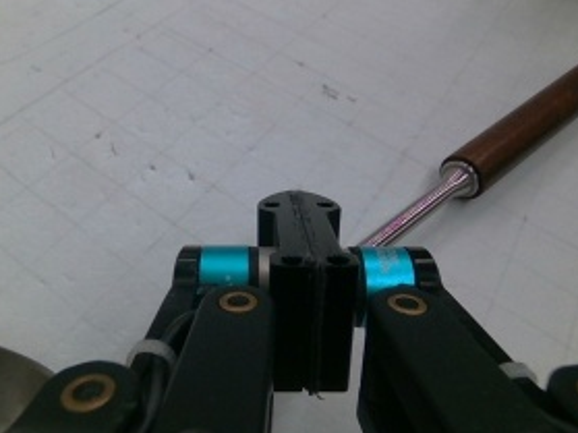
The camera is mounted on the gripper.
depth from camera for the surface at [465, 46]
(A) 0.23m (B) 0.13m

(A)

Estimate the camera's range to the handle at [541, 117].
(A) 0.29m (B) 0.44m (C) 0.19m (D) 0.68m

(C)

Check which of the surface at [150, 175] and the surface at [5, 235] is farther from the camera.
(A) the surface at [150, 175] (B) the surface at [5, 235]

(A)

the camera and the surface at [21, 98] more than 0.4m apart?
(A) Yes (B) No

(B)

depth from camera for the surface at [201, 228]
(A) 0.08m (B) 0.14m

(B)

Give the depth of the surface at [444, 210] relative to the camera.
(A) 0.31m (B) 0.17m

(B)

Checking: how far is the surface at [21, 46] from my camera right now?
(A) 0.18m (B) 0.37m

(A)

